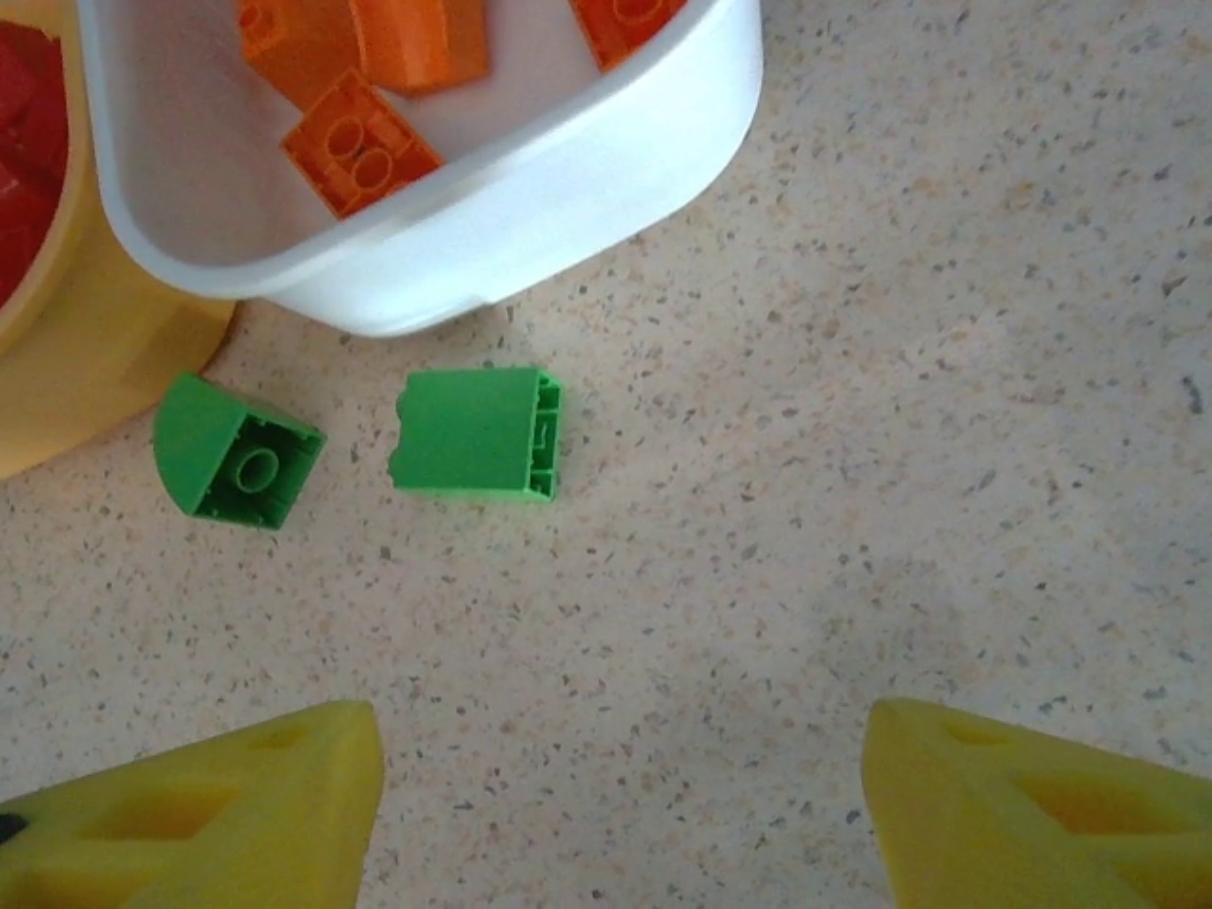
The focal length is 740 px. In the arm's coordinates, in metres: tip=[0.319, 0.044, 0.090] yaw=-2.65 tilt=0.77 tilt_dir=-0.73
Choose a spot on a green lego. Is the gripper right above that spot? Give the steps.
Green lego: at (233, 459)
Spot straight below the gripper: (732, 700)
Offset right in the picture ≈ -0.124 m
Offset up in the picture ≈ 0.060 m
Picture right, in the arm's axes = (cos(yaw), sin(yaw)) = (cos(-2.65), sin(-2.65)) = (-0.882, -0.472)
Picture up, in the arm's axes = (-sin(yaw), cos(yaw)) = (0.472, -0.882)
Move = offset right · picture right + offset up · picture up = -0.124 · (-0.882, -0.472) + 0.060 · (0.472, -0.882) = (0.138, 0.006) m
Target = tip + move = (0.319, 0.044) + (0.138, 0.006) = (0.457, 0.050) m
Distance to move = √(0.138² + 0.006²) = 0.138 m
Lined up (within 0.02 m)? 0.138 ≥ 0.02, so no
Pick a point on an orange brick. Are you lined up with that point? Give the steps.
Orange brick: at (355, 150)
Spot straight below the gripper: (732, 700)
Offset right in the picture ≈ -0.092 m
Offset up in the picture ≈ 0.144 m
Picture right, in the arm's axes = (cos(yaw), sin(yaw)) = (cos(-2.65), sin(-2.65)) = (-0.882, -0.472)
Picture up, in the arm's axes = (-sin(yaw), cos(yaw)) = (0.472, -0.882)
Move = offset right · picture right + offset up · picture up = -0.092 · (-0.882, -0.472) + 0.144 · (0.472, -0.882) = (0.149, -0.084) m
Target = tip + move = (0.319, 0.044) + (0.149, -0.084) = (0.468, -0.040) m
Distance to move = √(0.149² + (-0.084)²) = 0.171 m
Lined up (within 0.02 m)? 0.171 ≥ 0.02, so no
